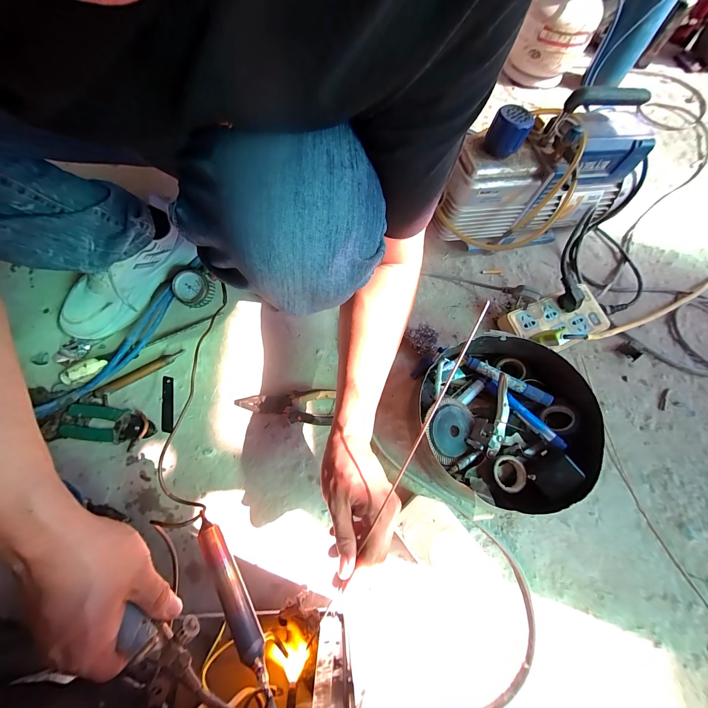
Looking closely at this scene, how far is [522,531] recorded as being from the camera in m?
0.436

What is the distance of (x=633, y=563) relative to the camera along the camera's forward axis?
41.8 cm

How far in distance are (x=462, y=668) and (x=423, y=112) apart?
23.11 inches

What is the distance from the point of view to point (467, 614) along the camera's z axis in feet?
1.307

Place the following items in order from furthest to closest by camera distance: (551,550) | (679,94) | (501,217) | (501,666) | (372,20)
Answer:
(679,94)
(501,217)
(551,550)
(501,666)
(372,20)

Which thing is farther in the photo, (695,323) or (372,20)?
(695,323)

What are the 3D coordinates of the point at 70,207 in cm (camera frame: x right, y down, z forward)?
(-38.8, -20.0, 40.9)

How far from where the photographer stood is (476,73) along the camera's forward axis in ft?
0.610

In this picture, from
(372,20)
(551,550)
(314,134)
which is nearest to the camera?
(372,20)

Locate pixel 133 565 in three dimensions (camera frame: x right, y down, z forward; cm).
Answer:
(-17.7, 17.0, 23.9)

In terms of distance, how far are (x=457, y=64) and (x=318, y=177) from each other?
10.3 centimetres

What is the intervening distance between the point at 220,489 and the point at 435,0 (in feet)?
1.714

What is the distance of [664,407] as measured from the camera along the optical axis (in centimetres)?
51.3

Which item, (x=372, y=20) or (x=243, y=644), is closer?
(x=372, y=20)

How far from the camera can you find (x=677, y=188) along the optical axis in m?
0.711

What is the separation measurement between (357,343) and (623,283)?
0.611m

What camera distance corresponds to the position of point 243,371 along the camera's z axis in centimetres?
50.6

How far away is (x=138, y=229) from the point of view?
1.517ft

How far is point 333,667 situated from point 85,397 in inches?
19.67

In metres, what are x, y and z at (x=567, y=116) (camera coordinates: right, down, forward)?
(0.316, -0.352, 0.442)

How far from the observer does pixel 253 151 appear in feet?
0.631

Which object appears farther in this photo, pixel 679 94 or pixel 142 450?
pixel 679 94

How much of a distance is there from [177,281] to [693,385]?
3.097 feet
